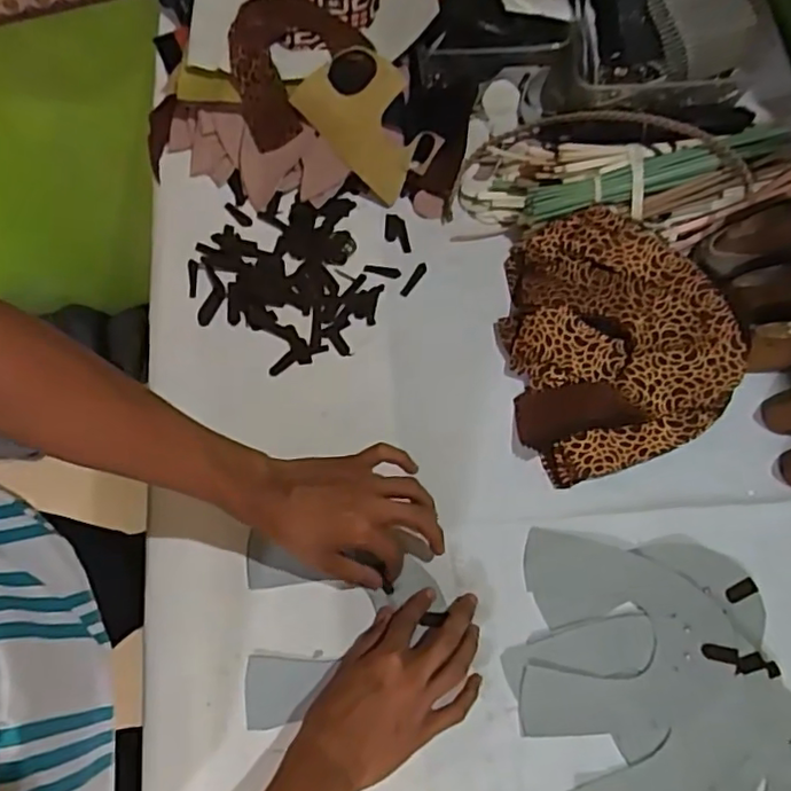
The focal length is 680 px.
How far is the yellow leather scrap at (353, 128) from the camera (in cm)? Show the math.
Opposite edges: (300, 82), (400, 195)
Actual size ≈ 14.7 cm
Apparent size = √((400 − 300)² + (195 − 82)²) = 151 px
Distance from the camera = focal length × actual size / apparent size = 680 × 14.7 / 151 = 66.2 cm
